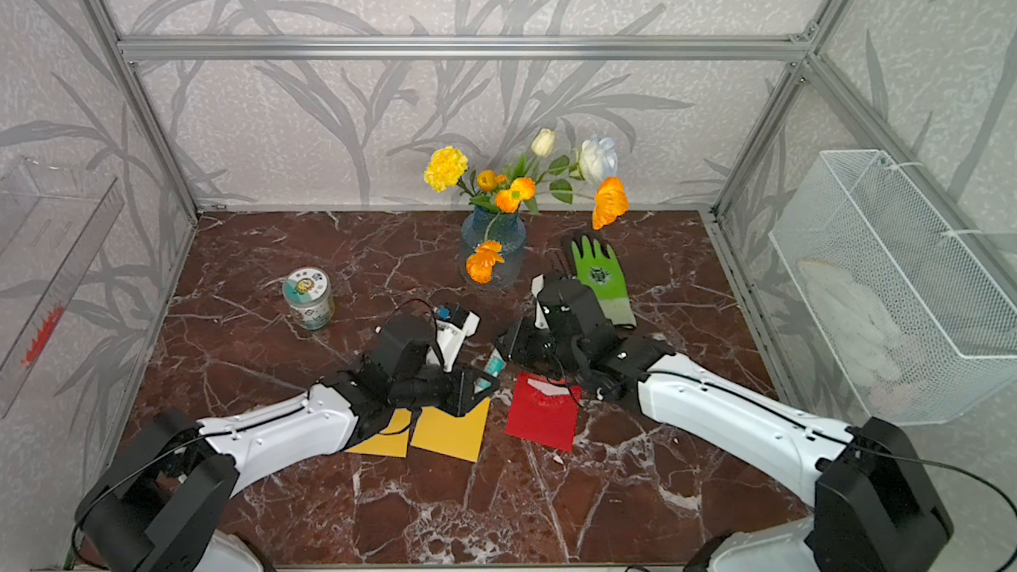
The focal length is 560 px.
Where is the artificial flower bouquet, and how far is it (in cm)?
(595, 173), 83.2 cm
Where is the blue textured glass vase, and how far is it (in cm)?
(507, 229), 101.4 cm
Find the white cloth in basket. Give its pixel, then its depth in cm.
(853, 320), 78.3 cm
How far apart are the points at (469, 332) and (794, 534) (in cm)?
41.6
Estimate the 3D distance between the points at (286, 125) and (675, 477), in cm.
93.4
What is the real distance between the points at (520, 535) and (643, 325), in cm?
45.2
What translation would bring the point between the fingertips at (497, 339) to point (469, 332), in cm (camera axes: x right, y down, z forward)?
-4.8, -2.1, -7.6
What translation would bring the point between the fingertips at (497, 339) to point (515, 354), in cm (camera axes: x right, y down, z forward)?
1.2, 0.4, -10.8
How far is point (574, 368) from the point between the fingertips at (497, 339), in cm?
19.2
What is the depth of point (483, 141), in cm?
114.6
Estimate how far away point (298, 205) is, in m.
1.271
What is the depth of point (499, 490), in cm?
85.4
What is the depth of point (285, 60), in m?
1.002
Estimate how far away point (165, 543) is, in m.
0.427
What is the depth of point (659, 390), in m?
0.568
